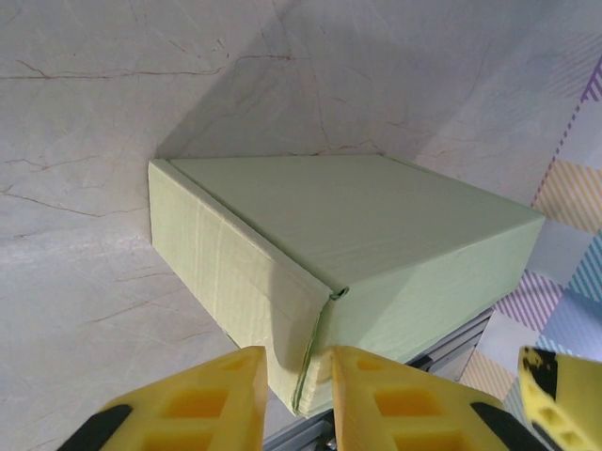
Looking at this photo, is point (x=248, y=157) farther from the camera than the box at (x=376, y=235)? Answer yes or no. Yes
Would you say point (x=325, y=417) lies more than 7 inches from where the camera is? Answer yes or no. Yes
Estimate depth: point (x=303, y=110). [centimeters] Approximately 18.5 centimeters
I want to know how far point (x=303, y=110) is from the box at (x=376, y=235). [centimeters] Approximately 9.7 centimeters
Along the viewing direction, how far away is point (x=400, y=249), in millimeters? Approximately 106 millimeters
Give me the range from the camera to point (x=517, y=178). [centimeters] Approximately 43.6 centimeters
